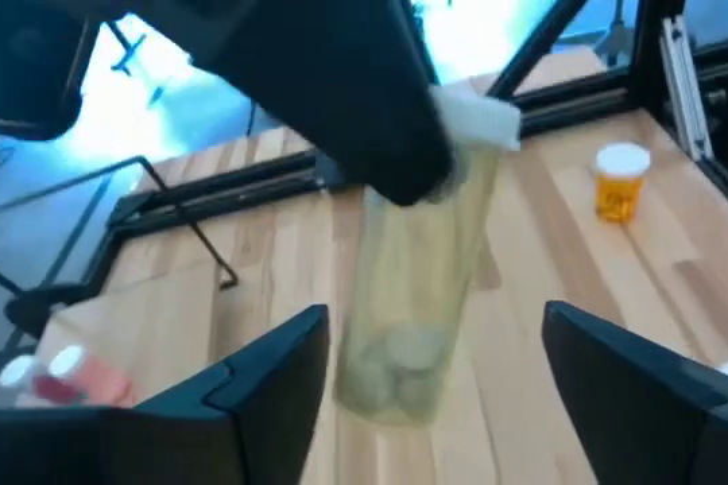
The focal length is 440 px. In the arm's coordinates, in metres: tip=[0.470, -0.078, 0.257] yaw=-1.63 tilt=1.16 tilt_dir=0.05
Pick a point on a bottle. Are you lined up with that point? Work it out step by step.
Bottle: at (77, 368)
Spot straight below the gripper: (435, 322)
Error right in the picture: about -0.306 m
Error up in the picture: about 0.111 m (as if seen from straight overhead; perspective puts the point's pixel below the landing spot)
Picture right, in the arm's axes = (cos(yaw), sin(yaw)) = (cos(-1.63), sin(-1.63)) = (-0.059, -0.998)
Picture up, in the arm's axes = (-sin(yaw), cos(yaw)) = (0.998, -0.059)
Move = error right * picture right + error up * picture up = -0.306 * (-0.059, -0.998) + 0.111 * (0.998, -0.059) = (0.129, 0.299) m
New position = tip + move = (0.470, -0.078) + (0.129, 0.299) = (0.599, 0.221) m
Length of the move = sqrt(0.129^2 + 0.299^2) = 0.326 m
Lined up (within 0.02 m)? 0.326 >= 0.02, so no
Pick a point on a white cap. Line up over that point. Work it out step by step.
White cap: at (623, 162)
Spot straight below the gripper: (435, 322)
Error right in the picture: about 0.161 m
Error up in the picture: about 0.274 m
Picture right, in the arm's axes = (cos(yaw), sin(yaw)) = (cos(-1.63), sin(-1.63)) = (-0.059, -0.998)
Picture up, in the arm's axes = (-sin(yaw), cos(yaw)) = (0.998, -0.059)
Move = error right * picture right + error up * picture up = 0.161 * (-0.059, -0.998) + 0.274 * (0.998, -0.059) = (0.264, -0.177) m
New position = tip + move = (0.470, -0.078) + (0.264, -0.177) = (0.734, -0.255) m
Length of the move = sqrt(0.264^2 + (-0.177)^2) = 0.318 m
Lined up before moving (within 0.02 m)? 0.318 >= 0.02, so no
